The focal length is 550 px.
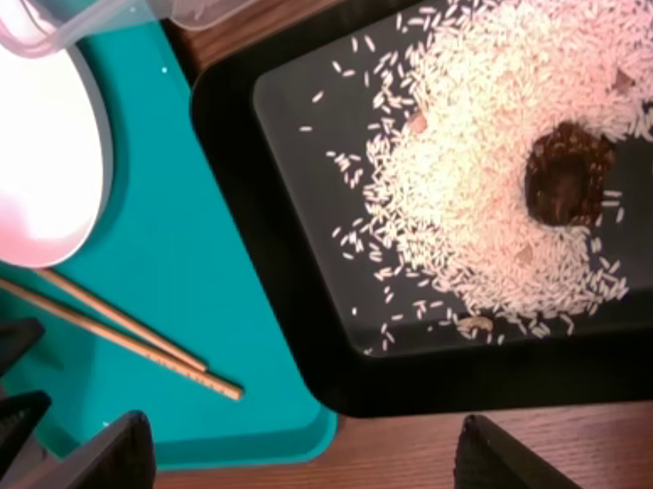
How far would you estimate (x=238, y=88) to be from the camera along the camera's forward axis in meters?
0.266

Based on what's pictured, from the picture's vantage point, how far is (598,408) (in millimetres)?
277

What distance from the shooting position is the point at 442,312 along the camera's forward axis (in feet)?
0.932

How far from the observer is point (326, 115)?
0.873ft

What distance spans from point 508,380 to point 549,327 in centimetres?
3.2

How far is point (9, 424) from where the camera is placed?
1.249ft

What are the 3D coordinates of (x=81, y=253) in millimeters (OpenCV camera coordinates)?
(-169, 6, 369)

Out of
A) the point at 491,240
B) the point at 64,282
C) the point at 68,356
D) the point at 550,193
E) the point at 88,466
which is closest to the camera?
the point at 88,466

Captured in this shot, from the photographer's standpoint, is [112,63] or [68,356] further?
[68,356]

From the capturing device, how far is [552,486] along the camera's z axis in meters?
0.068

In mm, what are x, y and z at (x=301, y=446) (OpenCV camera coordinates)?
(-16, 128, 348)

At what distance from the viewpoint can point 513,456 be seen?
0.077 metres

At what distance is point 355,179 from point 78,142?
0.574ft

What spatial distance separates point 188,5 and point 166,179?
4.23 inches

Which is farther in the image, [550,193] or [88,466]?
[550,193]

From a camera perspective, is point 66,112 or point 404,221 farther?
point 66,112

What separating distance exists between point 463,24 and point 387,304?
142 mm

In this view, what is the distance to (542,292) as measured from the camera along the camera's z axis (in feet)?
0.852

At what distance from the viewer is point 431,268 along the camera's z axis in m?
0.277

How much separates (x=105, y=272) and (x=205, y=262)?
8.6cm

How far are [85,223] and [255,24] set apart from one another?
168 mm

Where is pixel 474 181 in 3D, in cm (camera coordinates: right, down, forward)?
(6.7, -2.9, 25.0)

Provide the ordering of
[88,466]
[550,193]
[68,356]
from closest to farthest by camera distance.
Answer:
[88,466]
[550,193]
[68,356]
